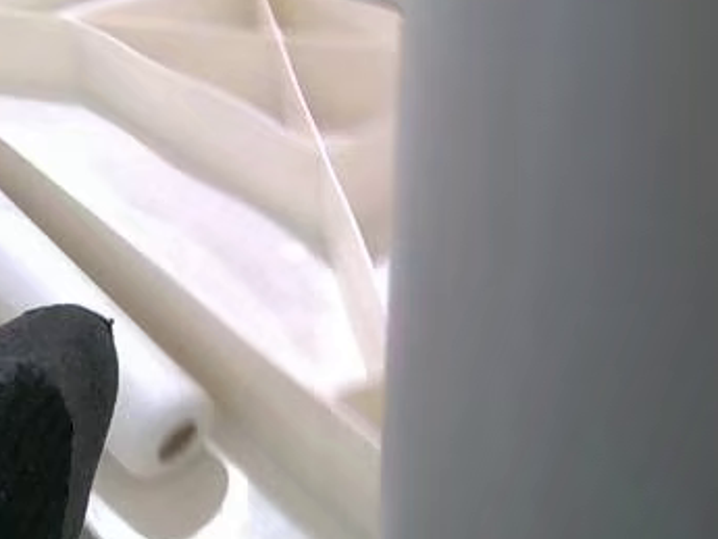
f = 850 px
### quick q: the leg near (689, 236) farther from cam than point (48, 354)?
Nope.

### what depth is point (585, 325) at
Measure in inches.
2.2 in.

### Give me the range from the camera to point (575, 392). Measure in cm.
5.7 cm.

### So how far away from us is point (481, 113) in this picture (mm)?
56 mm.

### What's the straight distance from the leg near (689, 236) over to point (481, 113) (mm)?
16 mm.

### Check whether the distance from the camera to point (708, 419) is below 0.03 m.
Nope.

